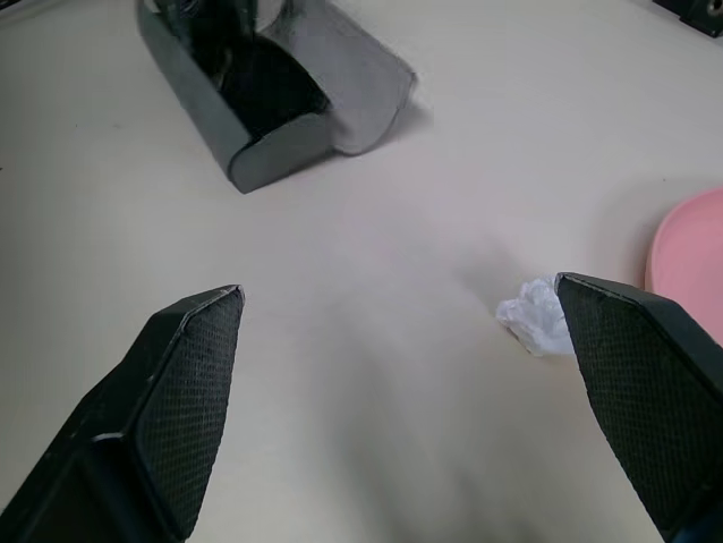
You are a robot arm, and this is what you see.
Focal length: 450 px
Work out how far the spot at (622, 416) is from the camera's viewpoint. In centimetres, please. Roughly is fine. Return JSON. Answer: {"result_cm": 8}
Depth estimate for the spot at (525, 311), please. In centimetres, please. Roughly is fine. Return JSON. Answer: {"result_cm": 19}
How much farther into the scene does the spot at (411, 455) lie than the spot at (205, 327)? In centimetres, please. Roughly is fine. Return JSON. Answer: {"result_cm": 9}
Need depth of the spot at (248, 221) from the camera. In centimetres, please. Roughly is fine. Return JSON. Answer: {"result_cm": 22}
